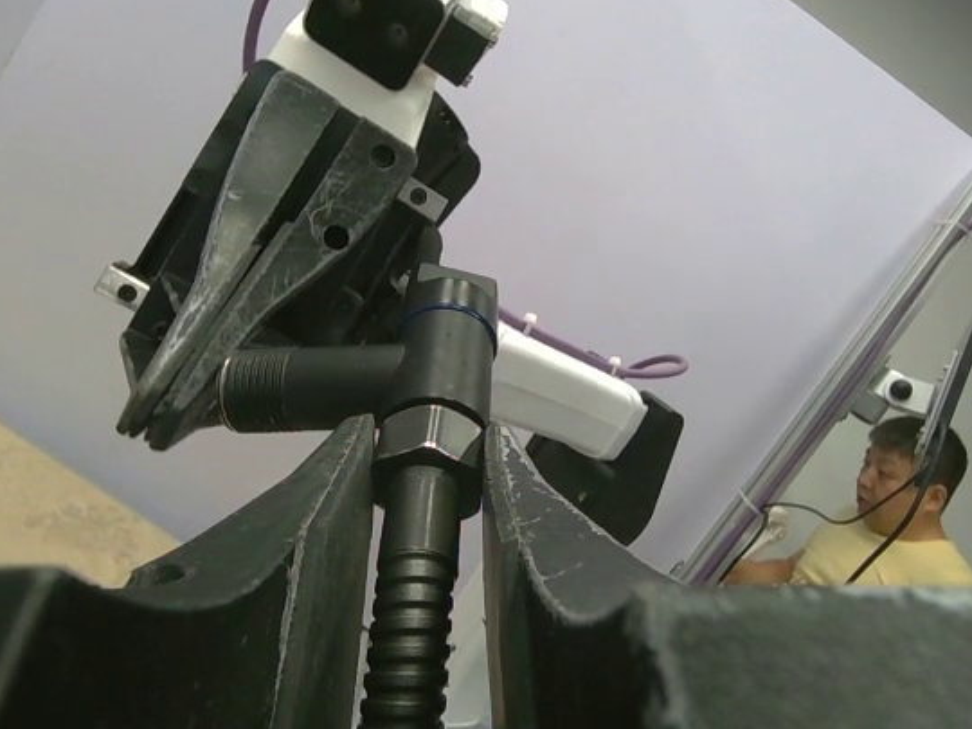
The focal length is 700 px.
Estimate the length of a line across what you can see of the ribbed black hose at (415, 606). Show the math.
True size ≈ 1.3 cm
Edge pixels: (375, 602), (450, 610)
Apparent size = √((450 − 375)² + (610 − 602)²) = 75 px
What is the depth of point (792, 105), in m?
0.80
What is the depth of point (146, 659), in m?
0.04
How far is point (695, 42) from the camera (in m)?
0.79
